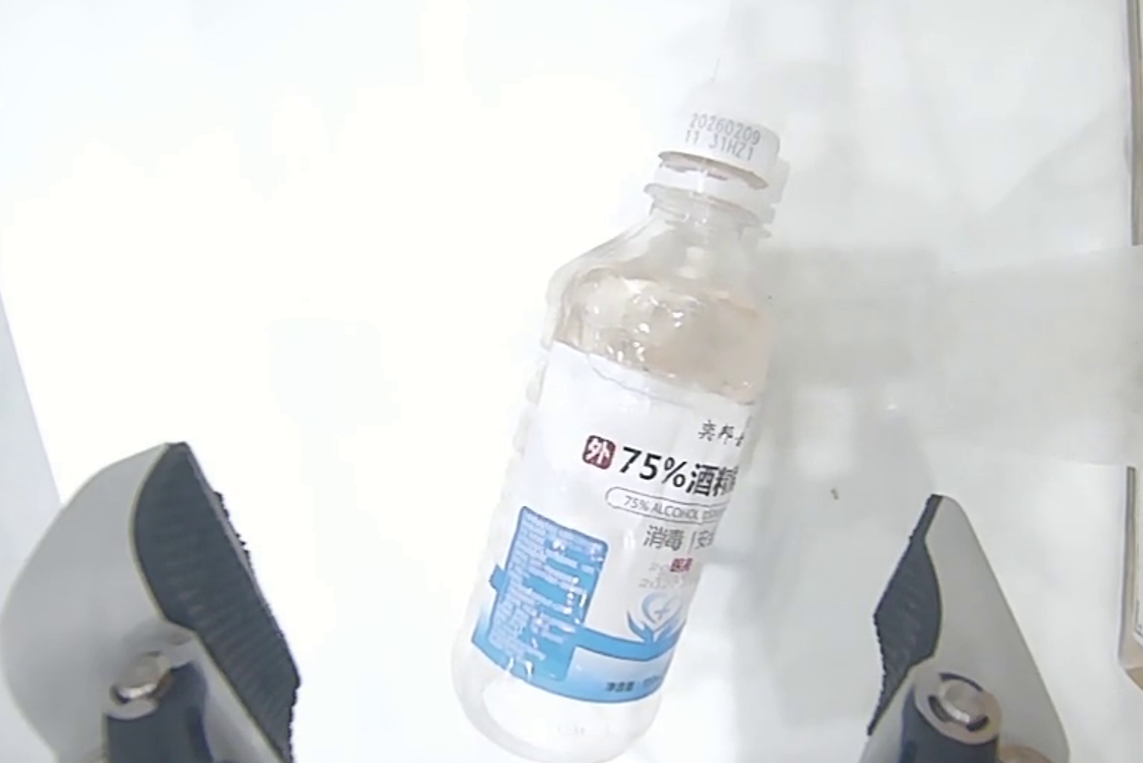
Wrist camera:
Confirm or deny: the bottle is wider than 0.031 m.
Answer:
Yep.
What's the span of the bottle along its longest direction? Roughly is fine.
Answer:
0.17 m.
